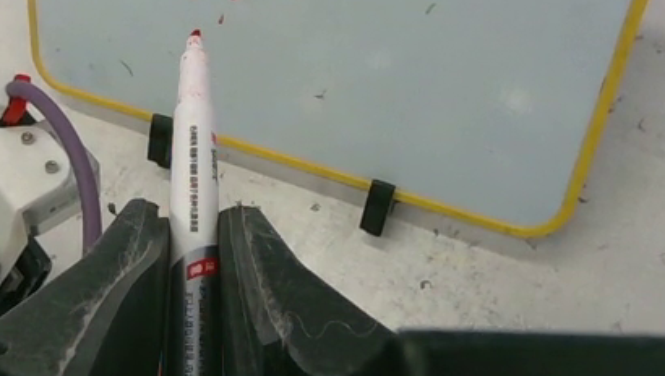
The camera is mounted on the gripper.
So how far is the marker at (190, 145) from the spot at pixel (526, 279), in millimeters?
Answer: 302 mm
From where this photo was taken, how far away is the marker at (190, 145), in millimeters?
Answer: 147 mm
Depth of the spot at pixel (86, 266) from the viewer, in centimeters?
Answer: 9.8 cm
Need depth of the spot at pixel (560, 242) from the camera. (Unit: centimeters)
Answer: 41.8 cm
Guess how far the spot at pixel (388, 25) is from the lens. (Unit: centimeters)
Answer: 36.2 cm
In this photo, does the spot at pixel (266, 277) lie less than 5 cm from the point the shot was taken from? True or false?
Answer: false
